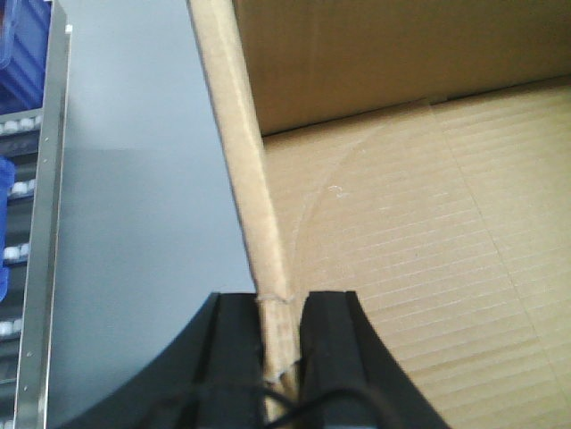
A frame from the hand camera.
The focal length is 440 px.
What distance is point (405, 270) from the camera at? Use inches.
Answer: Approximately 11.5 inches.
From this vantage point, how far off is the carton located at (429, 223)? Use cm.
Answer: Approximately 30.5 centimeters.
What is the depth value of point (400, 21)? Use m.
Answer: About 0.257 meters.
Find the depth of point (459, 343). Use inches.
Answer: About 10.8 inches from the camera.
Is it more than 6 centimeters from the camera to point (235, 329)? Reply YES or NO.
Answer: YES
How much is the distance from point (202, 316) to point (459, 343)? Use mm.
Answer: Best guess: 229 millimeters.
